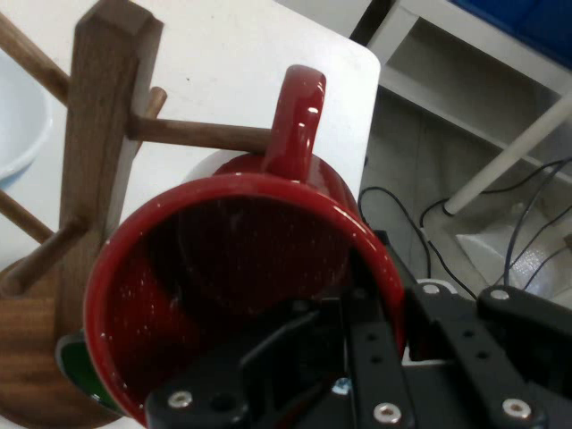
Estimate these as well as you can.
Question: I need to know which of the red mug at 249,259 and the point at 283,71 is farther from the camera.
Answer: the point at 283,71

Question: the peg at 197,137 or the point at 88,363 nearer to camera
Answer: the peg at 197,137

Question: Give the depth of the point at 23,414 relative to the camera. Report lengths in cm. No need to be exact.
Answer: 37 cm

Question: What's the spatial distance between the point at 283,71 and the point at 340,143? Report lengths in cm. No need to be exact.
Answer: 12 cm

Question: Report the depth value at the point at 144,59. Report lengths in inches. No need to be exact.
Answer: 8 in

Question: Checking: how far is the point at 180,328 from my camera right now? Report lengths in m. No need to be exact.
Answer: 0.21 m

